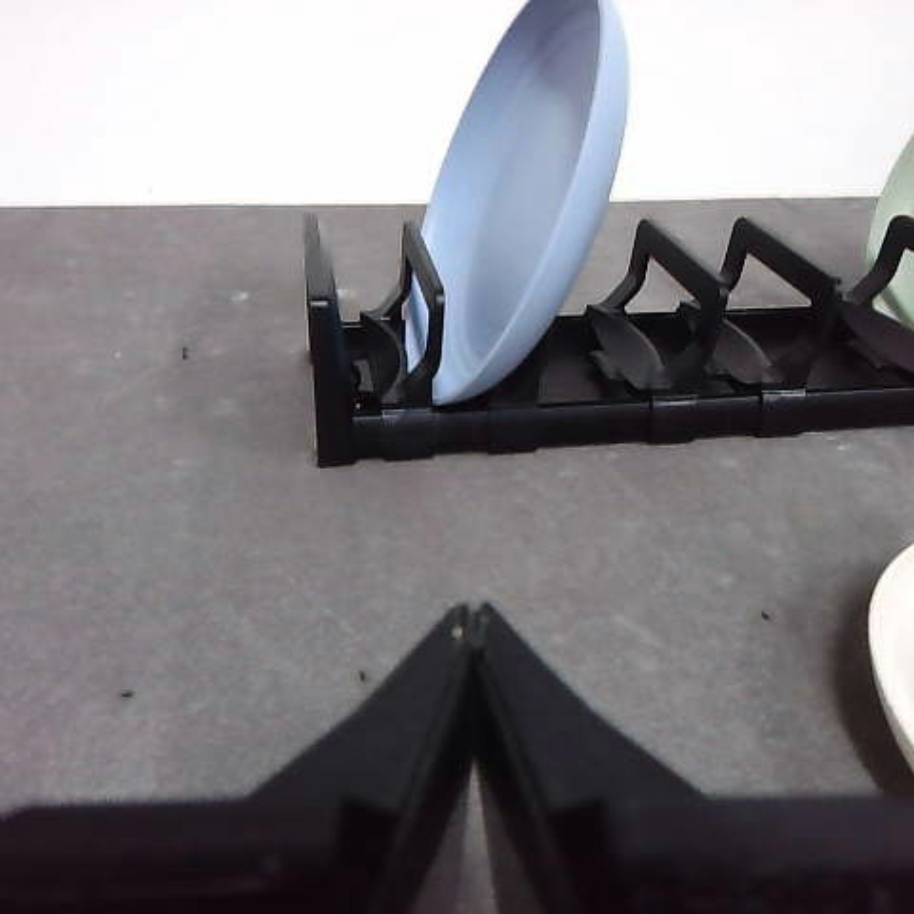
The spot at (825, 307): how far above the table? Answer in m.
0.063 metres

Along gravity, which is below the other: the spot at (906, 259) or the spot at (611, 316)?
the spot at (611, 316)

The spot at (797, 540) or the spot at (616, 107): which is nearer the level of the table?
the spot at (797, 540)

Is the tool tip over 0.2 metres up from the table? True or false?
false

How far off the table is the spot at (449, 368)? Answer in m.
0.035 metres

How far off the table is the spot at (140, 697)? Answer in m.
0.000 metres

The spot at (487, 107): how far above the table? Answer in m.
0.125 metres

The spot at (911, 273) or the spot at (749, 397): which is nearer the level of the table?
the spot at (749, 397)

